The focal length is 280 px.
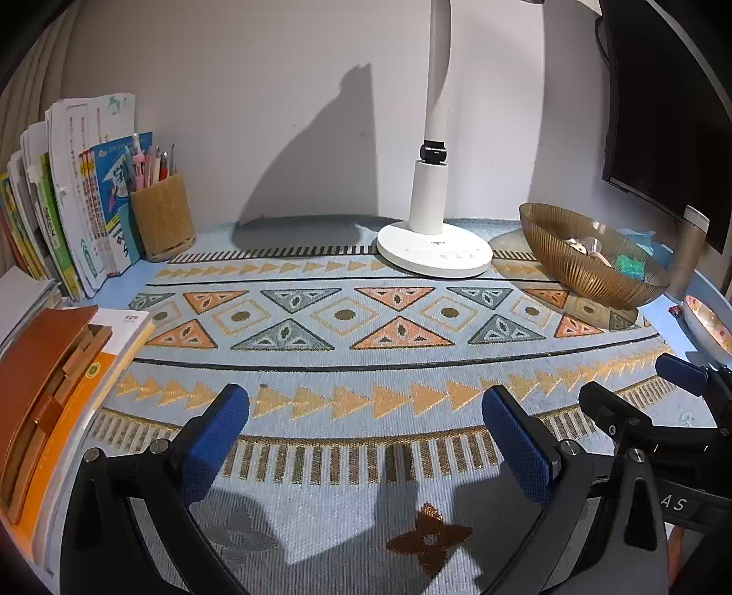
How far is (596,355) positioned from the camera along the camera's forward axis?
0.21m

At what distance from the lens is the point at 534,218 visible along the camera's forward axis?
1.287 ft

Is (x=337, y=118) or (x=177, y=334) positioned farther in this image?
(x=337, y=118)

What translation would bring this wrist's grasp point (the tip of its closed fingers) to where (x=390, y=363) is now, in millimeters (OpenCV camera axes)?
(21, 9, 77)

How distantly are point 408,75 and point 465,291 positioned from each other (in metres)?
0.33

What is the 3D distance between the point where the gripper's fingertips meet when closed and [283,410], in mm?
74

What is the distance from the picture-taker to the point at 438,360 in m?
0.21

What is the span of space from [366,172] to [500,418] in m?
0.40

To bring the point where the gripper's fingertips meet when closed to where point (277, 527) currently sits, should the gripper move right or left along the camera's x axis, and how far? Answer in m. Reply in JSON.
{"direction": "left", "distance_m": 0.044}

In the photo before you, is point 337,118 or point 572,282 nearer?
point 572,282

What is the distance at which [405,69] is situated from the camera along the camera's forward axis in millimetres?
301

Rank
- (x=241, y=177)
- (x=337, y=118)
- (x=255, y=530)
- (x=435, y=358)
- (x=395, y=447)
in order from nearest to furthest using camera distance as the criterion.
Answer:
(x=255, y=530) → (x=395, y=447) → (x=435, y=358) → (x=337, y=118) → (x=241, y=177)

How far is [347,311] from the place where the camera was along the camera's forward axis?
10.24 inches

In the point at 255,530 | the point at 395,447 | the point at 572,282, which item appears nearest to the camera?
the point at 255,530

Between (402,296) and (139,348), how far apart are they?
26.8 cm

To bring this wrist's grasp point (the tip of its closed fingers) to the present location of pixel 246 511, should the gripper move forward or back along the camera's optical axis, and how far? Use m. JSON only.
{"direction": "back", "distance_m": 0.019}

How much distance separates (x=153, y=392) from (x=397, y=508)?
7.54 inches

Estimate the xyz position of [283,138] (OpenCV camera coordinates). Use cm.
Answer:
(-12.1, -25.3, 36.1)

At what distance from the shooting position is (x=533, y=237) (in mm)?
300

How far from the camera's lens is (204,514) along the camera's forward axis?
4.11 inches

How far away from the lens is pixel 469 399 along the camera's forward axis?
7.08 inches

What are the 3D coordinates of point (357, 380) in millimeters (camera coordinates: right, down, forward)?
(-4, 53, 195)

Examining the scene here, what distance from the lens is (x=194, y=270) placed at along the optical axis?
322 millimetres

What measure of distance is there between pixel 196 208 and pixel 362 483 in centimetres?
48.0

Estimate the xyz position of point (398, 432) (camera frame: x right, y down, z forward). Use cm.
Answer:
(2.2, 7.8, 16.0)

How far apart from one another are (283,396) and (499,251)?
1.182ft

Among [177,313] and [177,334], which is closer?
[177,334]
